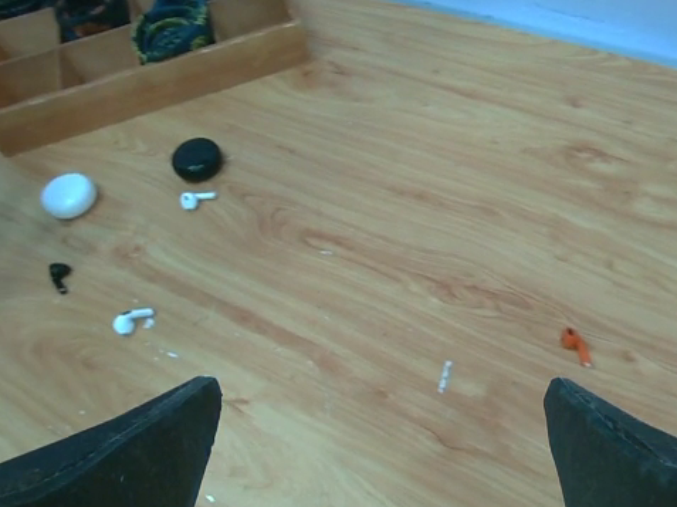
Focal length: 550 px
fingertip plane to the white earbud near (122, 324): 0.210 m
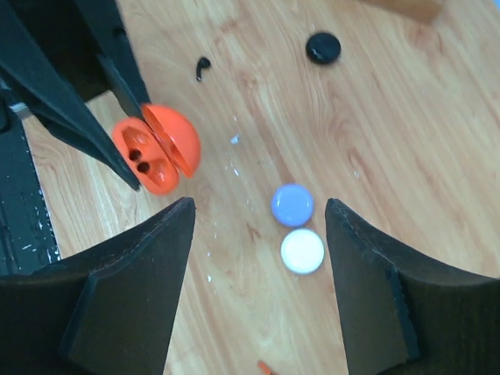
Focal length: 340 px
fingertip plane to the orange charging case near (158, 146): 0.049 m
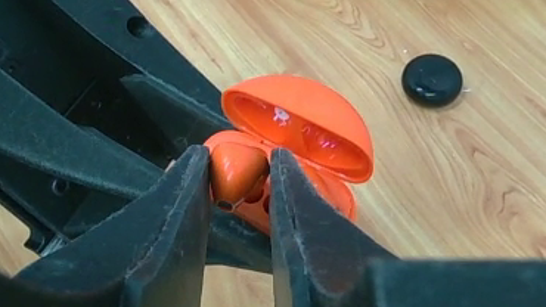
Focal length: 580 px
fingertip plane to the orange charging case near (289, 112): 0.017 m
